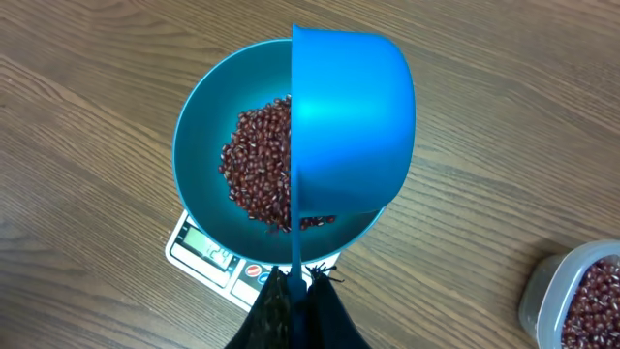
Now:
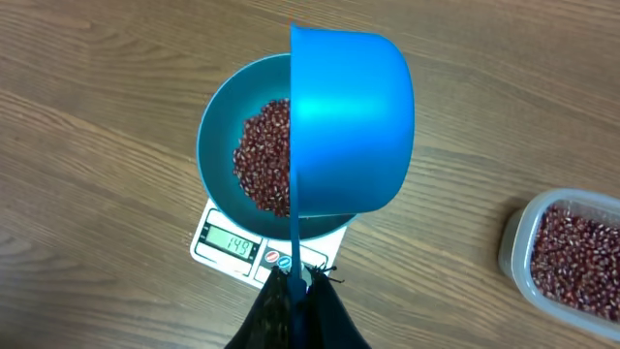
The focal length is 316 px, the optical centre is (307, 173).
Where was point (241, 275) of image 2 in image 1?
[217, 286]
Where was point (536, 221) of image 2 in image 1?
[576, 276]
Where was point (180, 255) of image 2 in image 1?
[155, 254]
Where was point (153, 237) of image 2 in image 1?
[129, 229]
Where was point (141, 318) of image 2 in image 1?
[106, 317]
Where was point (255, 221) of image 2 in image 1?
[232, 232]
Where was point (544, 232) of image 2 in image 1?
[583, 289]
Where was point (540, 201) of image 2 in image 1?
[585, 252]
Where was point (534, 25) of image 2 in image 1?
[599, 36]
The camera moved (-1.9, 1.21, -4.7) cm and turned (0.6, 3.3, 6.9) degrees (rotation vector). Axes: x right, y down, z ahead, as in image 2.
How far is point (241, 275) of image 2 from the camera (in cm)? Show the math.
In image 1: (217, 286)
Lens distortion: small
Without the rotation = (217, 286) rotated by (-0.6, -3.3, -6.9) degrees = (211, 303)
Disparity in x = 211 - 241 = -30 px
Pixels from centre = 211 - 307 = -96 px
Depth = (focal length * move right - pixels from centre * move ahead) / disparity = (316 * (-1.9) - (-96) * (-4.7)) / (-30) = (-600.4 - 451.2) / (-30) = -1051.6 / (-30) = 35.1 cm
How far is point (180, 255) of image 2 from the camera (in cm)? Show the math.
In image 1: (155, 254)
Lens distortion: small
Without the rotation = (155, 254) rotated by (-0.6, -3.3, -6.9) degrees = (143, 279)
Disparity in x = 143 - 180 = -37 px
Pixels from centre = 143 - 307 = -164 px
Depth = (focal length * move right - pixels from centre * move ahead) / disparity = (316 * (-1.9) - (-164) * (-4.7)) / (-37) = (-600.4 - 770.8) / (-37) = -1371.2 / (-37) = 37.1 cm
